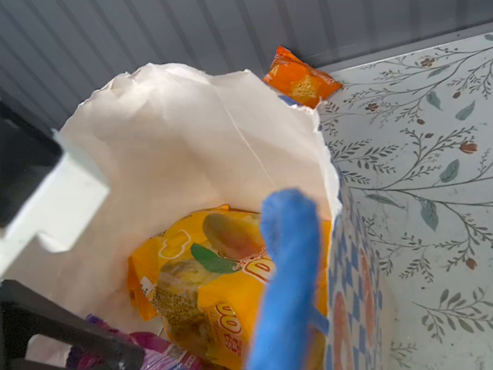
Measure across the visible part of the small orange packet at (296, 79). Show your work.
Actual size ≈ 9.5 cm
Endpoints: (272, 64), (327, 98)
Size in pixels = √((327 - 272)² + (98 - 64)²) = 65 px
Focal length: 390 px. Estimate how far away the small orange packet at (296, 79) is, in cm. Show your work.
Depth = focal length × actual size / size in pixels = 390 × 9.5 / 65 = 57.0 cm
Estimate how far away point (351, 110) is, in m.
0.53
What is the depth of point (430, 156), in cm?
44.2
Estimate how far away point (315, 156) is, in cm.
23.0
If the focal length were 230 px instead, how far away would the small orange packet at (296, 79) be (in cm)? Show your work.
Depth = focal length × actual size / size in pixels = 230 × 9.5 / 65 = 33.6 cm
